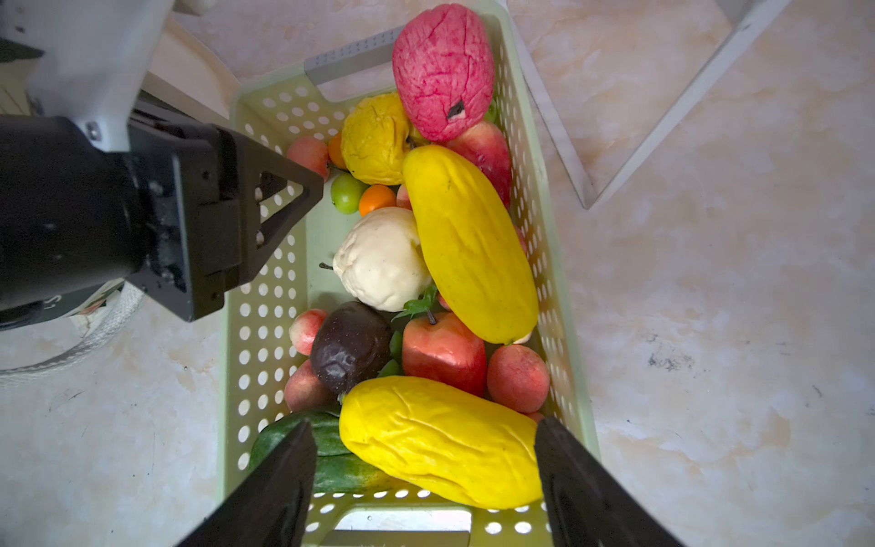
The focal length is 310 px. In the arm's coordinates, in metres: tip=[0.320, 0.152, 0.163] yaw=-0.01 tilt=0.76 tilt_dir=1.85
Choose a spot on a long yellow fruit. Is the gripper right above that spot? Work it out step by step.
Long yellow fruit: pixel (439, 437)
Where the gripper would land: (458, 393)
Gap right in the picture ≈ -0.010 m
Gap up in the picture ≈ -0.020 m
Picture right, in the arm's axes = (cos(yaw), sin(yaw)) = (cos(-0.01), sin(-0.01)) = (1.000, -0.010)
Picture up, in the arm's axes = (-sin(yaw), cos(yaw)) = (0.010, 1.000)
Move = gap right × picture right + gap up × picture up = -0.010 × (1.000, -0.010) + (-0.020) × (0.010, 1.000) = (-0.010, -0.020) m
Goal = tip + move = (0.320, 0.152) + (-0.010, -0.020) = (0.310, 0.132) m
Distance to move = √((-0.010)² + (-0.020)²) = 0.022 m
Lined up (within 0.02 m)? 0.022 ≥ 0.02, so no
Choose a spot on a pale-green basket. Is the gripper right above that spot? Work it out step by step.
Pale-green basket: pixel (280, 109)
Where the gripper would land: (458, 393)
Gap right in the picture ≈ -0.141 m
Gap up in the picture ≈ 0.201 m
Picture right, in the arm's axes = (cos(yaw), sin(yaw)) = (cos(-0.01), sin(-0.01)) = (1.000, -0.010)
Picture up, in the arm's axes = (-sin(yaw), cos(yaw)) = (0.010, 1.000)
Move = gap right × picture right + gap up × picture up = -0.141 × (1.000, -0.010) + 0.201 × (0.010, 1.000) = (-0.139, 0.202) m
Goal = tip + move = (0.320, 0.152) + (-0.139, 0.202) = (0.181, 0.354) m
Distance to move = √((-0.139)² + 0.202²) = 0.245 m
Lined up (within 0.02 m)? 0.245 ≥ 0.02, so no
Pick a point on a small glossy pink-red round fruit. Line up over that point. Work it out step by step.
Small glossy pink-red round fruit: pixel (305, 327)
Where the gripper would land: (458, 393)
Gap right in the picture ≈ -0.124 m
Gap up in the picture ≈ 0.037 m
Picture right, in the arm's axes = (cos(yaw), sin(yaw)) = (cos(-0.01), sin(-0.01)) = (1.000, -0.010)
Picture up, in the arm's axes = (-sin(yaw), cos(yaw)) = (0.010, 1.000)
Move = gap right × picture right + gap up × picture up = -0.124 × (1.000, -0.010) + 0.037 × (0.010, 1.000) = (-0.124, 0.038) m
Goal = tip + move = (0.320, 0.152) + (-0.124, 0.038) = (0.196, 0.190) m
Distance to move = √((-0.124)² + 0.038²) = 0.130 m
Already lined up (within 0.02 m)? 0.130 ≥ 0.02, so no
